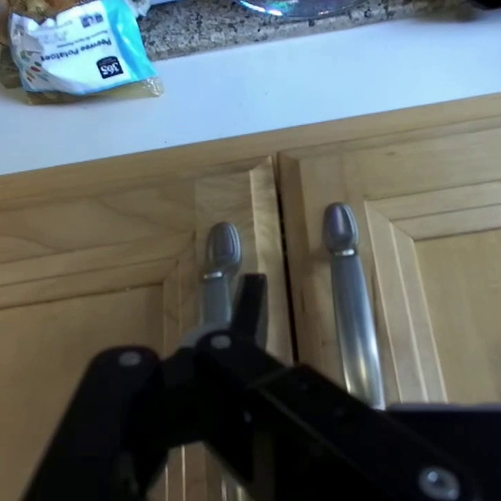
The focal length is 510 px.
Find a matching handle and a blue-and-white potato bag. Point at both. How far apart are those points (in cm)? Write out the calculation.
Matching handle: at (357, 339), depth: about 19.0 cm
Blue-and-white potato bag: at (78, 53), depth: about 63.4 cm
Gap in the image plane: about 41.5 cm
Depth gap = 63.4 - 19.0 = 44.4 cm
Straight-line distance = sqrt(gap in the image plane^2 + depth gap^2) = sqrt(41.5^2 + 44.4^2) = 60.8 cm
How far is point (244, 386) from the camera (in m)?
0.096
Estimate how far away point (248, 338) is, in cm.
12.2
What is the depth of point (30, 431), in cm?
21.9
